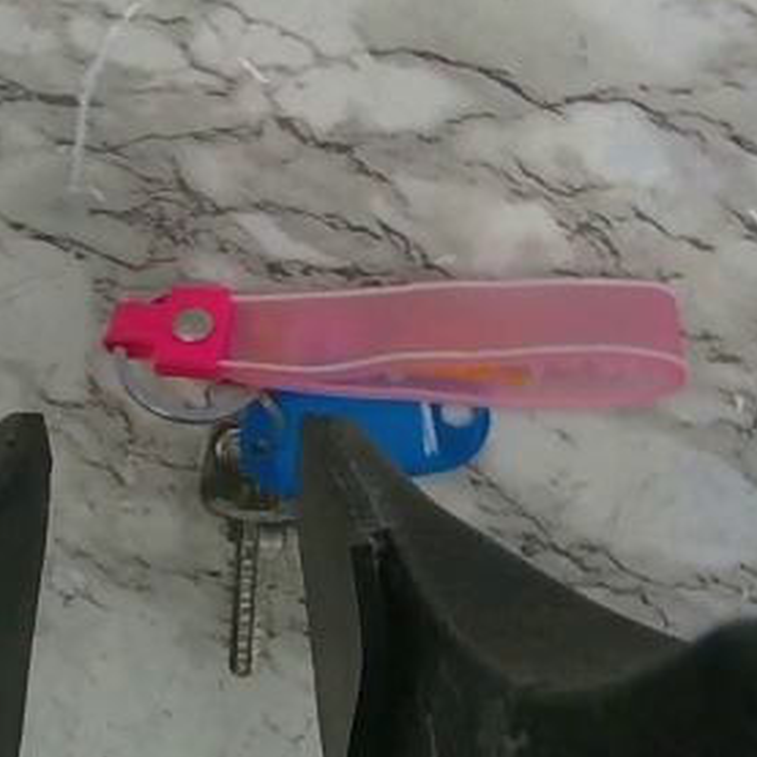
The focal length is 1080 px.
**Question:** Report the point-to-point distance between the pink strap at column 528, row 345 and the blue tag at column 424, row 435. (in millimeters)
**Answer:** Approximately 31 mm.

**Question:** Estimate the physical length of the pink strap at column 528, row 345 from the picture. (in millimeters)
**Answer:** Approximately 103 mm.

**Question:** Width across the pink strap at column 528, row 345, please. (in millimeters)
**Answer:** Approximately 20 mm.

